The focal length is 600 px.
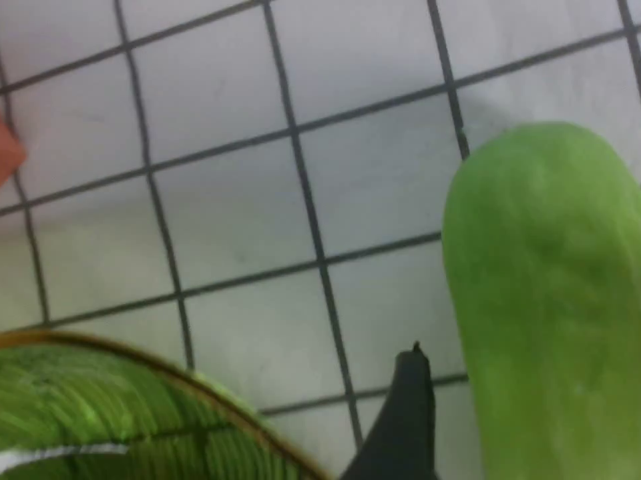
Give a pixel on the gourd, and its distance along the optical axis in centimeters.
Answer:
(563, 299), 13.4 centimeters

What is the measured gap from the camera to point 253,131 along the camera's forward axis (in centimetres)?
20.7

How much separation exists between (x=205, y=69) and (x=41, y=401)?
0.396 feet

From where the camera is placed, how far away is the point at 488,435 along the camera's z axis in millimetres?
145

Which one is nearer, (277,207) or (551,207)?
(551,207)

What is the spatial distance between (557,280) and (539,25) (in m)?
0.086

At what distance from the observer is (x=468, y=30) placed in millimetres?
184

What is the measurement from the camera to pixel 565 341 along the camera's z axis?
134mm

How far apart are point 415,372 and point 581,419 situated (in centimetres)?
5.3

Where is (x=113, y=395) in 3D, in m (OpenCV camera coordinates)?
(-0.064, 0.049, 0.195)

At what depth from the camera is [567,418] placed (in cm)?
13.3

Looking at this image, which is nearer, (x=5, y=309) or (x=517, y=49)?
(x=517, y=49)

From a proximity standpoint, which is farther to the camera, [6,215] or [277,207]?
[6,215]

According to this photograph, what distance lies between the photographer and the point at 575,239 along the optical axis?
0.439ft

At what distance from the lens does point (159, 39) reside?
8.60 inches

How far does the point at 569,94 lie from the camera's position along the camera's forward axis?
0.177 m

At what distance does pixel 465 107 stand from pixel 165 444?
0.142 m

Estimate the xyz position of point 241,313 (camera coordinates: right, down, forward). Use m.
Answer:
(-0.026, 0.025, 0.204)
